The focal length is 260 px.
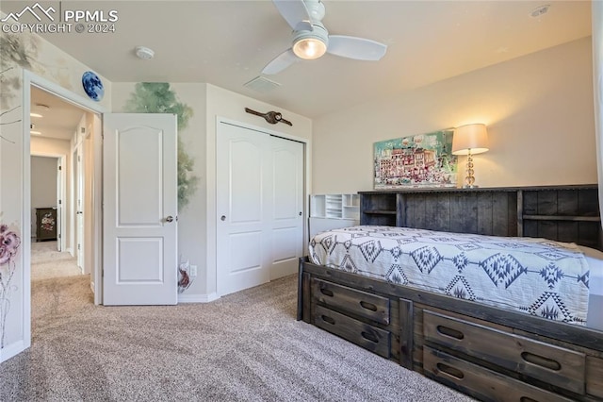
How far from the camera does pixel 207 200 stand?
119 inches

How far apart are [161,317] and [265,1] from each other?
110 inches

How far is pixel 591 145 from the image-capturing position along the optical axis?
211 centimetres

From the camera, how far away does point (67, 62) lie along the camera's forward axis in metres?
2.38

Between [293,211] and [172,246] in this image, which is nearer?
[172,246]

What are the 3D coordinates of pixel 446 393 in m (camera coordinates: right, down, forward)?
(0.84, 1.12, 1.53)

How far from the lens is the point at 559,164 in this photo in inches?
88.7

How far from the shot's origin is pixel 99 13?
188 centimetres

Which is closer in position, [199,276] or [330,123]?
[199,276]

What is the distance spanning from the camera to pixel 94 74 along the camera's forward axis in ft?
8.78

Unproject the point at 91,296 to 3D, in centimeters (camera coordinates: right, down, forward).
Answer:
(-247, 113, 311)

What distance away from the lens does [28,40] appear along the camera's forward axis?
2064mm

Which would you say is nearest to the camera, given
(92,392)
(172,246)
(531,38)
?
(92,392)

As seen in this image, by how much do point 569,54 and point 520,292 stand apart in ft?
7.07

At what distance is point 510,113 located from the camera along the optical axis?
248 cm

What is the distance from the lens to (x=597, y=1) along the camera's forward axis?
1265 mm

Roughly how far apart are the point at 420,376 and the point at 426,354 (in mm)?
146

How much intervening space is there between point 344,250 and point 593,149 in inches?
84.0

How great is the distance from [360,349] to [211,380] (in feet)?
3.48

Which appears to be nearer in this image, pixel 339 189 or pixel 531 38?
pixel 531 38

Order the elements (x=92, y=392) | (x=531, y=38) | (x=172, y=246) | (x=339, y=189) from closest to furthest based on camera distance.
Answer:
(x=92, y=392)
(x=531, y=38)
(x=172, y=246)
(x=339, y=189)

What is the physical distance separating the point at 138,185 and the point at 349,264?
236 cm

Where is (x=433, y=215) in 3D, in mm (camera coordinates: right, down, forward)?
(1428, 158, 2854)
